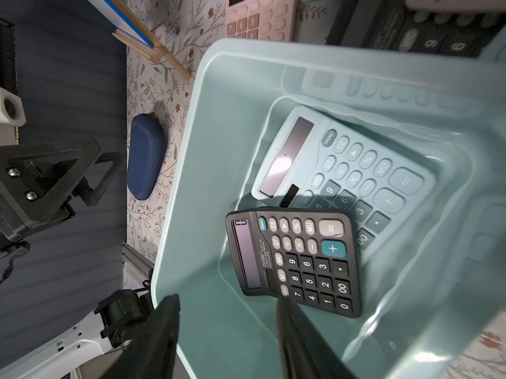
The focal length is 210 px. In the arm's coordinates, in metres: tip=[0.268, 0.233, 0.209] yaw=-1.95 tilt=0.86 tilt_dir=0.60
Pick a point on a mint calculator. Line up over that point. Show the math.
Mint calculator: at (353, 164)
Going straight down, the gripper lands at: (345, 237)
Error right in the picture ≈ 0.004 m
Error up in the picture ≈ 0.069 m
Picture right, in the arm's axes = (cos(yaw), sin(yaw)) = (cos(-1.95), sin(-1.95)) = (-0.370, -0.929)
Picture up, in the arm's axes = (-sin(yaw), cos(yaw)) = (0.929, -0.370)
Move = error right × picture right + error up × picture up = 0.004 × (-0.370, -0.929) + 0.069 × (0.929, -0.370) = (0.063, -0.029) m
Target = tip + move = (0.268, 0.233) + (0.063, -0.029) = (0.331, 0.204) m
Length of the move = √(0.063² + (-0.029)²) = 0.069 m
Lined up already (within 0.02 m)? 0.069 ≥ 0.02, so no
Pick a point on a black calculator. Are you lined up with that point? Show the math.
Black calculator: at (297, 262)
Going straight down, the gripper lands at: (345, 237)
Error right in the picture ≈ -0.052 m
Error up in the picture ≈ -0.037 m
Picture right, in the arm's axes = (cos(yaw), sin(yaw)) = (cos(-1.95), sin(-1.95)) = (-0.370, -0.929)
Picture up, in the arm's axes = (-sin(yaw), cos(yaw)) = (0.929, -0.370)
Move = error right × picture right + error up × picture up = -0.052 × (-0.370, -0.929) + (-0.037) × (0.929, -0.370) = (-0.015, 0.062) m
Target = tip + move = (0.268, 0.233) + (-0.015, 0.062) = (0.253, 0.295) m
Length of the move = √((-0.015)² + 0.062²) = 0.064 m
Lined up (within 0.02 m)? 0.064 ≥ 0.02, so no
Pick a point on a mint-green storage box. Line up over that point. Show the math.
Mint-green storage box: at (215, 147)
Going straight down, the gripper lands at: (345, 237)
Error right in the picture ≈ -0.103 m
Error up in the picture ≈ 0.085 m
Picture right, in the arm's axes = (cos(yaw), sin(yaw)) = (cos(-1.95), sin(-1.95)) = (-0.370, -0.929)
Picture up, in the arm's axes = (-sin(yaw), cos(yaw)) = (0.929, -0.370)
Move = error right × picture right + error up × picture up = -0.103 × (-0.370, -0.929) + 0.085 × (0.929, -0.370) = (0.117, 0.064) m
Target = tip + move = (0.268, 0.233) + (0.117, 0.064) = (0.385, 0.297) m
Length of the move = √(0.117² + 0.064²) = 0.133 m
Lined up already (within 0.02 m)? 0.133 ≥ 0.02, so no
